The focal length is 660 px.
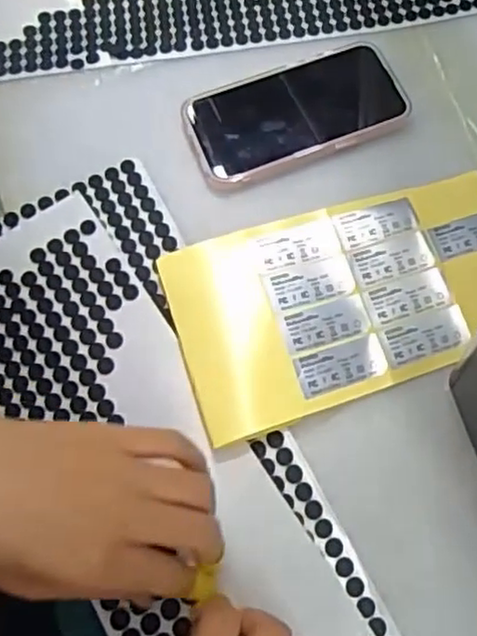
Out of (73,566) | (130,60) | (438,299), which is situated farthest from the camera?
(130,60)

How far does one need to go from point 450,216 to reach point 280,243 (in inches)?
4.44

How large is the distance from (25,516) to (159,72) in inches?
12.30

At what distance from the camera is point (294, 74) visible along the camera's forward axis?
459mm

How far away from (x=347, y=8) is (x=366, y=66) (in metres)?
0.065

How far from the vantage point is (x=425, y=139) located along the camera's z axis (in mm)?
441

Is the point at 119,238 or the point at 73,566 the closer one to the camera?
the point at 73,566

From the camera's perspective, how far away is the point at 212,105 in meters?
0.456

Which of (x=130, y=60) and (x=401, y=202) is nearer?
(x=401, y=202)

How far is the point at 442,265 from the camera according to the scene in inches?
15.91

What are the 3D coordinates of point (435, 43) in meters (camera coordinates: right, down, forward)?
(0.147, -0.206, 0.466)

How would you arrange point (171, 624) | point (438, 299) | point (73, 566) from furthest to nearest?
point (438, 299) → point (171, 624) → point (73, 566)

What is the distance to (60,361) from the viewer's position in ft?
1.347

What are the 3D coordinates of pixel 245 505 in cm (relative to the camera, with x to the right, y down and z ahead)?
(0.6, 9.9, 37.2)

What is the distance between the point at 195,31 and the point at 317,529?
0.360m

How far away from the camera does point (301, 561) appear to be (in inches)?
14.19

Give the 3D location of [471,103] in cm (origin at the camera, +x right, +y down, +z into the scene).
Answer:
(16.8, -15.5, 44.9)

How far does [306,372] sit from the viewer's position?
0.384 metres

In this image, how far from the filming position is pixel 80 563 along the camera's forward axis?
30.3cm

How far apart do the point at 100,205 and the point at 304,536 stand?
242mm

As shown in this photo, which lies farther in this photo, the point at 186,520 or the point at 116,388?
the point at 116,388

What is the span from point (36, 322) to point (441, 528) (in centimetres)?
26.4

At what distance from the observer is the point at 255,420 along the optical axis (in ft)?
1.227
